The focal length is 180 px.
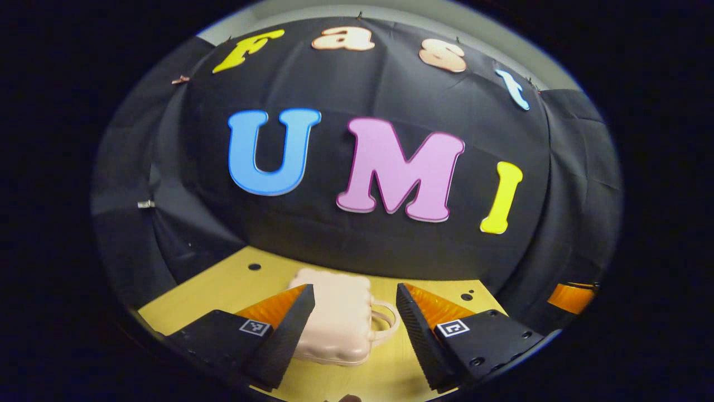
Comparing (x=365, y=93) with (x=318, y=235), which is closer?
(x=365, y=93)

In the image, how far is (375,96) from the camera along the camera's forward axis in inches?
17.26

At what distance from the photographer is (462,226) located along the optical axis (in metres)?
0.549

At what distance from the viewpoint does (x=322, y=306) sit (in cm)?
31.0

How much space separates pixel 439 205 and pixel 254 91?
0.766 metres

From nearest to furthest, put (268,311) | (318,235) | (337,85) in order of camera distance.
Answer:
(268,311), (337,85), (318,235)

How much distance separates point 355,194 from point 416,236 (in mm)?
258

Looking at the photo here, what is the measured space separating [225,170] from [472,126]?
88.1 centimetres

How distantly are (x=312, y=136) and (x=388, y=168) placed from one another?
24.7 centimetres

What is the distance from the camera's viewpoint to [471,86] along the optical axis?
408 mm

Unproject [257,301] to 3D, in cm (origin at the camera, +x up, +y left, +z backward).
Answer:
(-33.6, 31.6, -41.3)

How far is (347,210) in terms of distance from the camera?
54.8 cm

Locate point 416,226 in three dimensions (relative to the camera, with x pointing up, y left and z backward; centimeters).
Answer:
(-7.8, -17.8, -56.0)

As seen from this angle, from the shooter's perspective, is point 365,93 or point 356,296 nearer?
point 356,296

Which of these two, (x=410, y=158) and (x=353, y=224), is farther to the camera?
(x=353, y=224)

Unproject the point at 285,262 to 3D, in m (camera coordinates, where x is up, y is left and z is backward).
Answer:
(-0.271, 0.316, -0.676)

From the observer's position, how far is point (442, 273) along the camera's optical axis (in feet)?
2.123

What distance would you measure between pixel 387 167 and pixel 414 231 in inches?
9.99

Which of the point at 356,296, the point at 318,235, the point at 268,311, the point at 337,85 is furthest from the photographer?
the point at 318,235

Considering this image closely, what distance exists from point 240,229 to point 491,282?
1228 mm

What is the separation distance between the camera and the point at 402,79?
420 mm

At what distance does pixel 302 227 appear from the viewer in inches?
23.65

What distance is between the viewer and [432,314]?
3.46 inches
